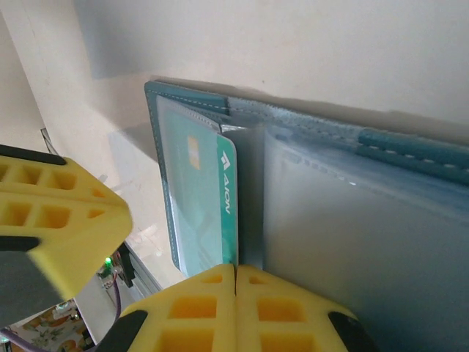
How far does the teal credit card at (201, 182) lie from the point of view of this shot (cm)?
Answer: I'd estimate 10.4 cm.
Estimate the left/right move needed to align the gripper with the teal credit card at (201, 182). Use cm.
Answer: Looks like 1.3 cm to the left.
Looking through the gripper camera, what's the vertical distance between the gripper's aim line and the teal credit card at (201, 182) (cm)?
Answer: Looks like 2.3 cm up.
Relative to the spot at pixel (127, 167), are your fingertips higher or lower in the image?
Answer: The fingertips are lower in the image.
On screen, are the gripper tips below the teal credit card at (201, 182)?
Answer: Yes.
